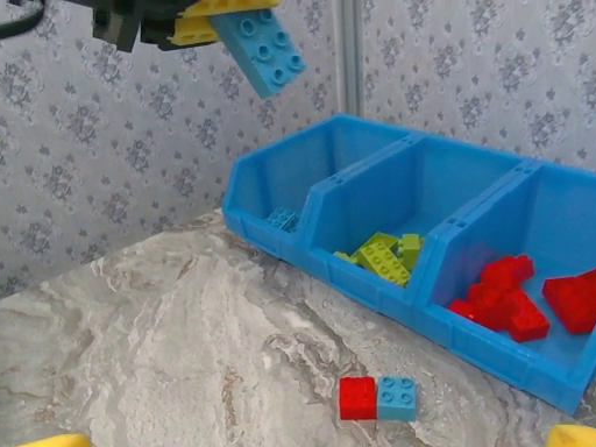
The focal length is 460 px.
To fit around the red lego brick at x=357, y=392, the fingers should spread 32 mm.
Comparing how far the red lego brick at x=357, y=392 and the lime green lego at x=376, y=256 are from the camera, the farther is the lime green lego.
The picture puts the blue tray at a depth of 521 mm.
